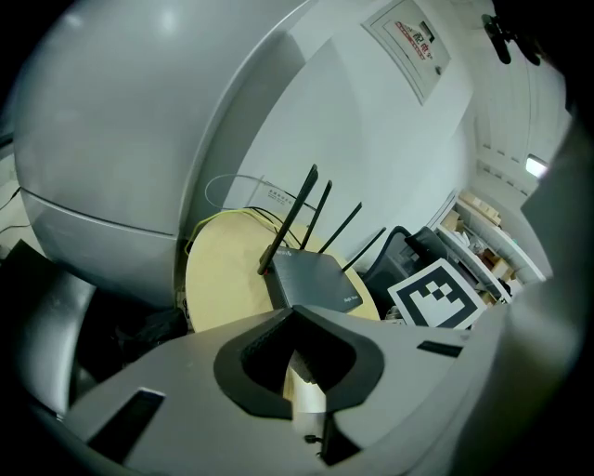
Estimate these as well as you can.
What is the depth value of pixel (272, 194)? Somewhere near 56.6 cm.
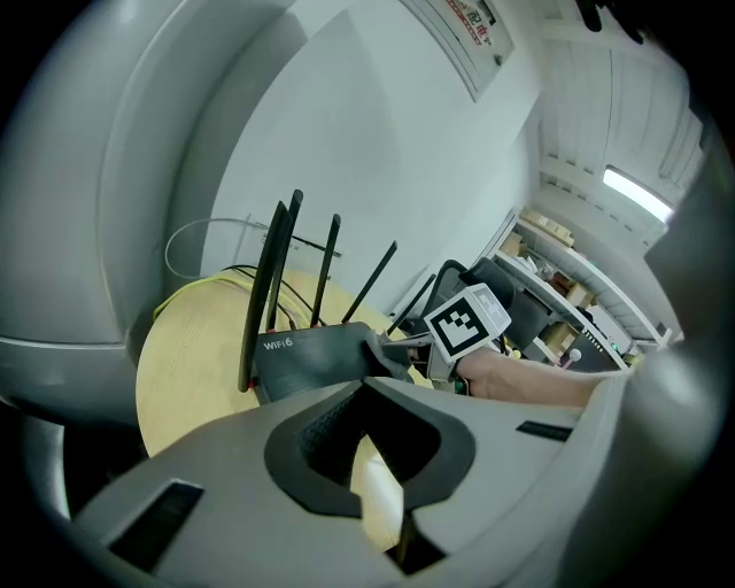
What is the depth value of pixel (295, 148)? Somewhere near 33.3 cm.
